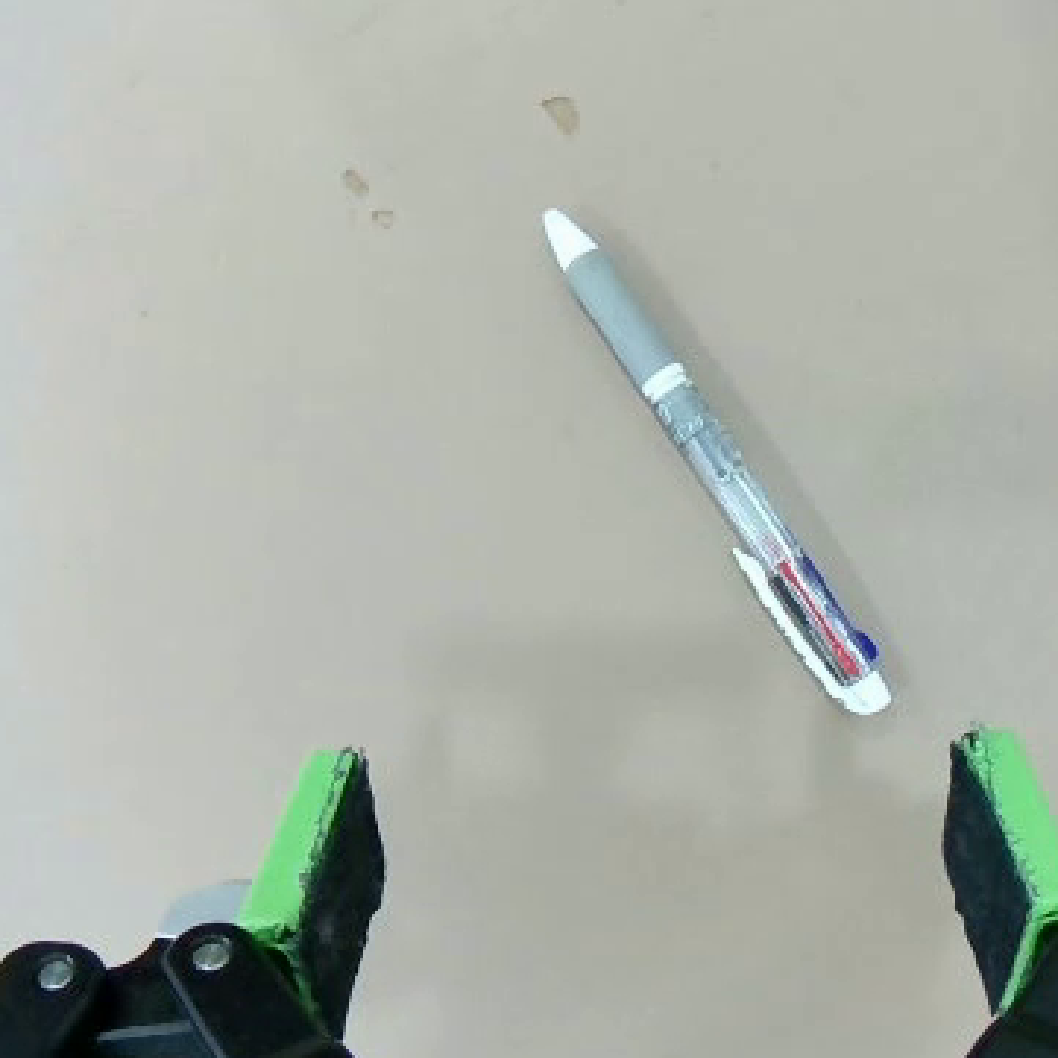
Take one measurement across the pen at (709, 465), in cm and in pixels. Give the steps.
Physical size ~ 13.9 cm
Endpoints: (542, 222), (878, 710)
Size in pixels = sqrt((878 - 542)**2 + (710 - 222)**2) = 592 px
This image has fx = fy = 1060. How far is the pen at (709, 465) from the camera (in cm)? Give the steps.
Depth = focal length * physical size / size in pixels = 1060 * 13.9 / 592 = 24.9 cm
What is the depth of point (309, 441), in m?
0.261
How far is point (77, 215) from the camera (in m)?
0.280
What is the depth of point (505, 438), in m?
0.254
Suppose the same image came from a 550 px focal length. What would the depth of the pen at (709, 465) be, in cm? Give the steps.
Depth = focal length * physical size / size in pixels = 550 * 13.9 / 592 = 12.9 cm
